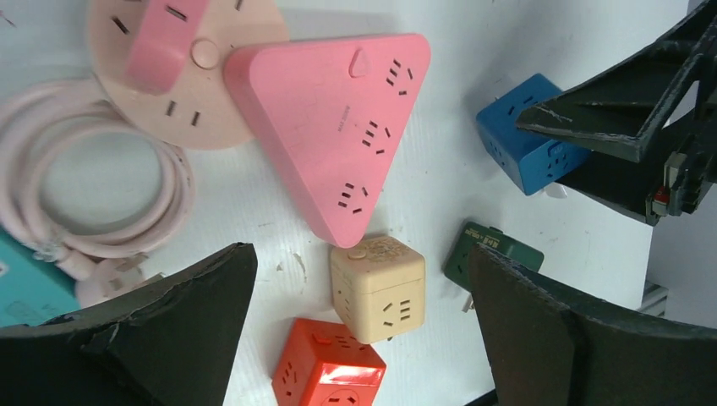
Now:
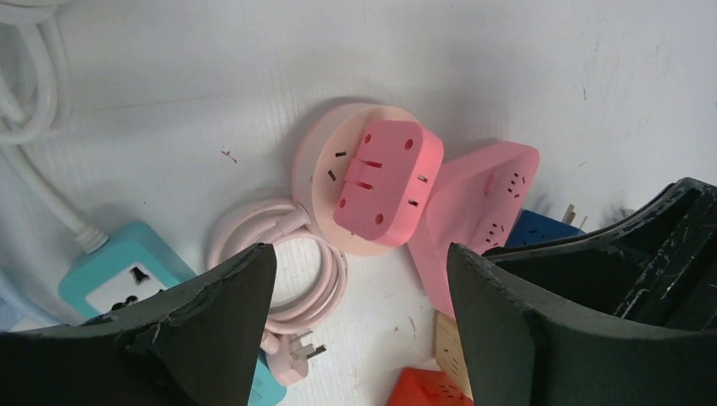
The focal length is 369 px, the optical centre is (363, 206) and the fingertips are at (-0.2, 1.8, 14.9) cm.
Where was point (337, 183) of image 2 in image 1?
[130, 38]
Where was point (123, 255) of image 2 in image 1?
out of view
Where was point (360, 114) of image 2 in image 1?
out of view
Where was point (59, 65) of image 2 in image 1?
out of view
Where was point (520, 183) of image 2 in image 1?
[405, 76]
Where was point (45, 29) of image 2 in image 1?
out of view
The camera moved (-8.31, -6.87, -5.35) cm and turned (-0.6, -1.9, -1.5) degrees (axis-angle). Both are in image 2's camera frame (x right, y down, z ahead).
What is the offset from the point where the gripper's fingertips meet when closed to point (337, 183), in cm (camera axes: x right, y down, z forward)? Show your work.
Same point in image 1: (130, 38)
Lens distortion: small
Corrected for the turn = (130, 38) rotated by (0.6, 1.9, 1.5) degrees = (150, 31)
Parallax in x = 150 - 337 = -187 px
Pixels from centre = 150 - 363 = -213 px
Depth = (focal length · move right - pixels from centre · move ahead) / parallax = (369 · (-8.31) - (-213) · (-5.35)) / (-187) = (-3066.39 - 1139.55) / (-187) = -4205.94 / (-187) = 22.5 cm
Right of the camera = (x - centre x) · depth / focal length = (337 - 363) · 22.5 / 369 = -1.6 cm
Down from the camera = (y - centre y) · depth / focal length = (183 - 206) · 22.5 / 369 = -1.4 cm
Offset = (right, down, depth) - fingertips = (-1.6, -1.4, 22.5) - (-0.2, 1.8, 14.9) = (-1.4, -3.2, 7.6) cm
Would the fingertips close on that exact spot? no
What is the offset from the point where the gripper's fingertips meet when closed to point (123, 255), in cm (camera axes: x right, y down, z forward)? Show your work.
Same point in image 1: out of view, so can't triangulate
Depth ≈ 20.0 cm
Right of the camera ≈ -13.2 cm
Down from the camera ≈ 2.7 cm
Offset = (right, down, depth) - fingertips = (-13.2, 2.7, 20.0) - (-0.2, 1.8, 14.9) = (-13.0, 0.9, 5.1) cm
Would the fingertips close on that exact spot? no
